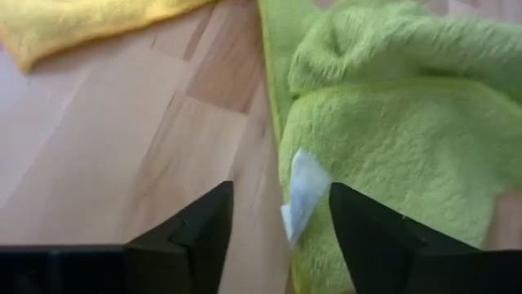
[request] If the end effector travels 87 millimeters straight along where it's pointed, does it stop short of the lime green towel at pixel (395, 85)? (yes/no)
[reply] no
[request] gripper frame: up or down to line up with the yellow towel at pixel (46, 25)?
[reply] up
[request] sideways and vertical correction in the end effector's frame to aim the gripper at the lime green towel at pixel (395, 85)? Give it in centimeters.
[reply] right 5.8 centimeters, up 4.0 centimeters
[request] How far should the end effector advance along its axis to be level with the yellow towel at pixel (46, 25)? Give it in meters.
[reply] 0.060 meters
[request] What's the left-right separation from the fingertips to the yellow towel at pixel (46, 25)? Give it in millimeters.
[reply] left 129 millimeters
